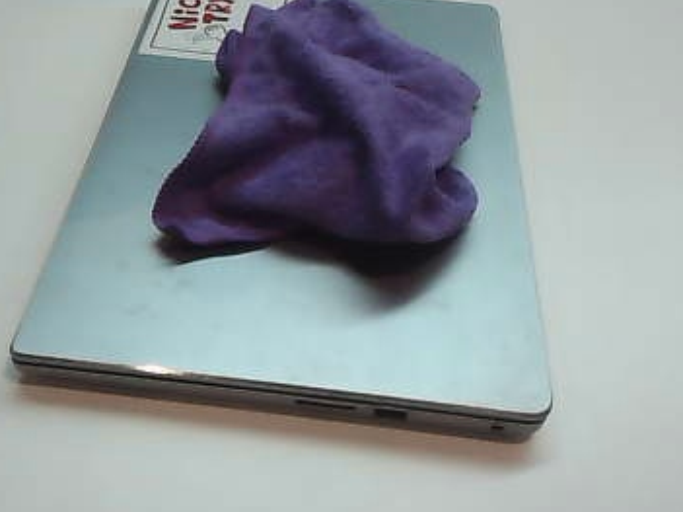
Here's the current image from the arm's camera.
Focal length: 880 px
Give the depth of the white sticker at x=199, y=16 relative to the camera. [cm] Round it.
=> 56
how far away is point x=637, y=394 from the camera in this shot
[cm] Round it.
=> 41
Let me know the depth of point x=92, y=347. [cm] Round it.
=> 37
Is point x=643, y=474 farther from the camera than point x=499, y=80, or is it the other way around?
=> point x=499, y=80
